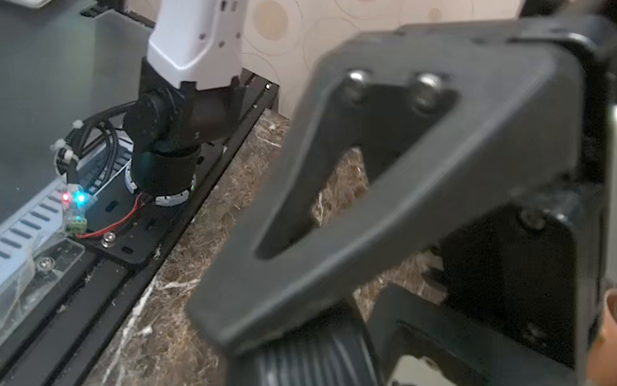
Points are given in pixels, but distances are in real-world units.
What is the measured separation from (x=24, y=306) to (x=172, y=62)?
20.5cm

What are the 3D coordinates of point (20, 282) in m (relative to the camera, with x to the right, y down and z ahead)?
(-0.222, 0.064, 0.335)

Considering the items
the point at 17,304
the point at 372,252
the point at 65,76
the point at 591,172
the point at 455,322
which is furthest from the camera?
the point at 65,76

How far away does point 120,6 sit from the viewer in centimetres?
66.8

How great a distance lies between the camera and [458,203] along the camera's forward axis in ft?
0.250

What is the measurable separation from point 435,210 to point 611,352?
18.72 inches

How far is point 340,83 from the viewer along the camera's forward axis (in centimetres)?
10.5

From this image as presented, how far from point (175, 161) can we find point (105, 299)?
0.124m

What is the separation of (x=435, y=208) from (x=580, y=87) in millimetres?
37

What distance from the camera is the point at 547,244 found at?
0.333ft

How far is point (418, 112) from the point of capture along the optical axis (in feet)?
0.305

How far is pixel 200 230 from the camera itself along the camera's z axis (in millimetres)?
440

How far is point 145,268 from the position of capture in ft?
1.269

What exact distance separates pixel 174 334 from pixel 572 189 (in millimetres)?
330

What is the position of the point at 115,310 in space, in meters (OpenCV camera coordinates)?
(-0.158, 0.089, 0.354)

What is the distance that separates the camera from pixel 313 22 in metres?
0.626

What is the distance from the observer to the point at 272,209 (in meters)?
0.090

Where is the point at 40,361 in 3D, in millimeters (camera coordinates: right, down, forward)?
(-189, 110, 309)

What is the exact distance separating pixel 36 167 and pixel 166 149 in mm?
146

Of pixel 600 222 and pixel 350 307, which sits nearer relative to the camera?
pixel 350 307

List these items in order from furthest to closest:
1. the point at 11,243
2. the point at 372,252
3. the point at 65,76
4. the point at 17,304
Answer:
the point at 65,76
the point at 11,243
the point at 17,304
the point at 372,252

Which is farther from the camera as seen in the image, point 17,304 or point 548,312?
point 17,304

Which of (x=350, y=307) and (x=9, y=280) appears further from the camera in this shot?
(x=9, y=280)
